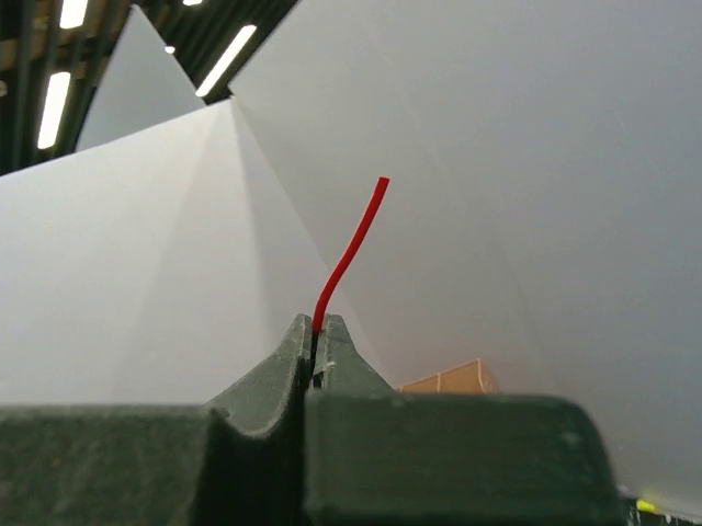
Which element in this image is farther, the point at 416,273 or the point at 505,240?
the point at 416,273

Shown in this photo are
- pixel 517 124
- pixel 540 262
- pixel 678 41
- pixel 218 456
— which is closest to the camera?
pixel 218 456

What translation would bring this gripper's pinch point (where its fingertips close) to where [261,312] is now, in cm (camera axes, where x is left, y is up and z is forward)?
(16.8, -8.0, 79.5)

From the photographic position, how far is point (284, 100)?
90.0cm

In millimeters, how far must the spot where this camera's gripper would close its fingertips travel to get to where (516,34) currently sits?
572

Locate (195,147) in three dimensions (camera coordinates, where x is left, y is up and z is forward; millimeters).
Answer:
(306, 228, 931)

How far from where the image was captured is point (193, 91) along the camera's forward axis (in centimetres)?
99.6

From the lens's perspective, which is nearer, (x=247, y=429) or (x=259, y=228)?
(x=247, y=429)

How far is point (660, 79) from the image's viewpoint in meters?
0.51

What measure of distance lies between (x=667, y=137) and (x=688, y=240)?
0.418ft

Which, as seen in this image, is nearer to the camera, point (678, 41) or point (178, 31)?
point (678, 41)

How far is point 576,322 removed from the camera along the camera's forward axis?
0.71 meters

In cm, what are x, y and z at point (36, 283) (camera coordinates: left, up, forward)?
(49.7, -3.2, 73.6)

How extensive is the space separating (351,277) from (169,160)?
16.96 inches

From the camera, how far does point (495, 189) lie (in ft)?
2.29

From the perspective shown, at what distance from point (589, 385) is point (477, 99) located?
473 millimetres

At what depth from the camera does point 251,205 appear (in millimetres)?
969

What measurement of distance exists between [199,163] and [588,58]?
2.252 ft

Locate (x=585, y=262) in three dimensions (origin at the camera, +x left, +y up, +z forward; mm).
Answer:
(-324, 1, 662)

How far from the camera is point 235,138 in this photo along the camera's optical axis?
0.98 metres

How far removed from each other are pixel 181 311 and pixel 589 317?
26.54 inches

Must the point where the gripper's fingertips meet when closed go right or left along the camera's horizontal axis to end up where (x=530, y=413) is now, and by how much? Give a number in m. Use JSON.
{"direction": "right", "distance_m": 0.023}

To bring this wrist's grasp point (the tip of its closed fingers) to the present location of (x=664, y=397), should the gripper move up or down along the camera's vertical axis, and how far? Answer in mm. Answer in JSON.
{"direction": "down", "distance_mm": 171}

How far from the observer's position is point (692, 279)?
58.3 cm

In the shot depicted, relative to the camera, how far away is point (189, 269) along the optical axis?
0.88 m

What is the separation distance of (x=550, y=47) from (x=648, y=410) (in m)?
0.53

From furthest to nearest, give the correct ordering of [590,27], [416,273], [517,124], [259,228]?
[259,228] → [416,273] → [517,124] → [590,27]
